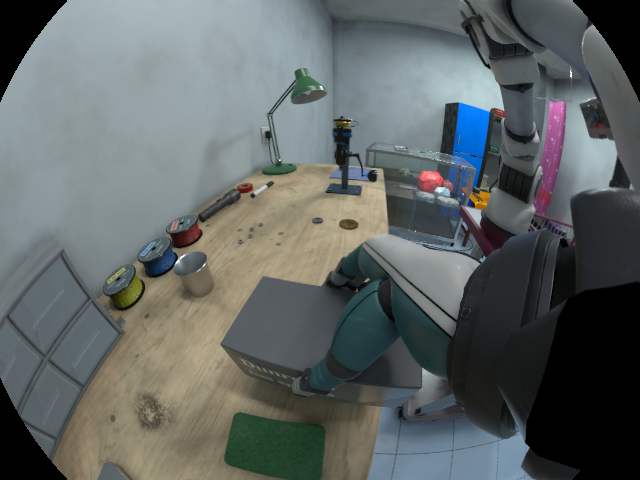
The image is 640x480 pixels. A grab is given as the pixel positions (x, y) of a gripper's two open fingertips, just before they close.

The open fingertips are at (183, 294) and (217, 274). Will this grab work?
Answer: Yes

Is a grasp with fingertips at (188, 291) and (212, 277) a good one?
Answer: No

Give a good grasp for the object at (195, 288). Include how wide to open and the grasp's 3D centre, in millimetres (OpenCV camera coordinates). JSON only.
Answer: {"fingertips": [[182, 294], [218, 273]], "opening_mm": 75, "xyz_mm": [-203, 75, 312]}

